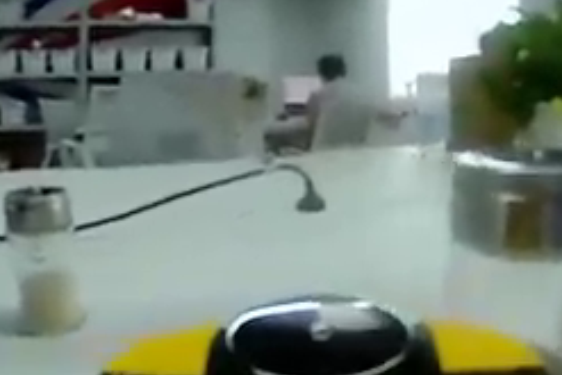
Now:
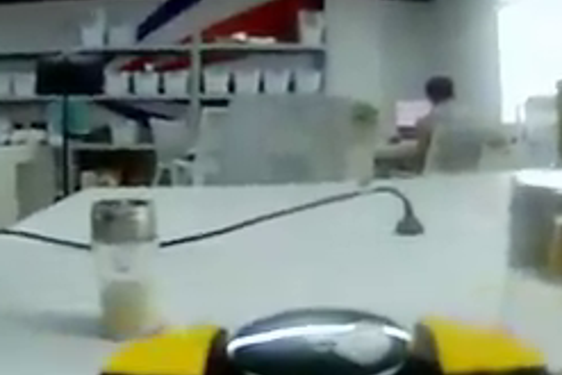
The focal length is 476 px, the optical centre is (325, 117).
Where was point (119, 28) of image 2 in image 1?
[7, 5]
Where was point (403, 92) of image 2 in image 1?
[291, 68]
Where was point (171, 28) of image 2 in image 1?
[59, 4]
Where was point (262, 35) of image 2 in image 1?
[149, 11]
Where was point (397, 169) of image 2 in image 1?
[285, 145]
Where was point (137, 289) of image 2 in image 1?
[57, 280]
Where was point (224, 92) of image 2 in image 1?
[111, 69]
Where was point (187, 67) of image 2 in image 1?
[75, 44]
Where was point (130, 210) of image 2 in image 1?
[44, 198]
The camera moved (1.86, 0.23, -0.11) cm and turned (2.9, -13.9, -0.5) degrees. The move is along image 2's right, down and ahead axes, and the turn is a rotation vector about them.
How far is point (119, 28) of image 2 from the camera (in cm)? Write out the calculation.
In image 1: (7, 5)
Lens distortion: too large to triangulate
Depth by eye: about 515.7 cm
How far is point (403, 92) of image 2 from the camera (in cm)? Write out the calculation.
In image 1: (291, 68)
Lens distortion: small
Without the rotation = (291, 68) rotated by (-2.9, 13.9, 0.5) degrees = (408, 92)
Shift in x = 408 - 403 = 5 px, too small to triangulate
Depth by eye: about 561.5 cm
